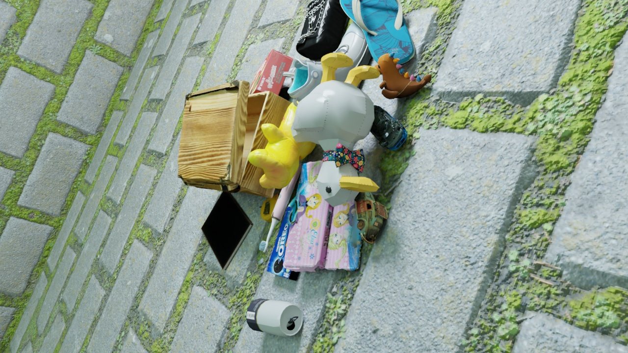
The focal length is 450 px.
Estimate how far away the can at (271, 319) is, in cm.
88.5
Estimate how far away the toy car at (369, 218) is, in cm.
80.8
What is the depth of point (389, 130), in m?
0.838
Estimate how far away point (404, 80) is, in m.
0.813
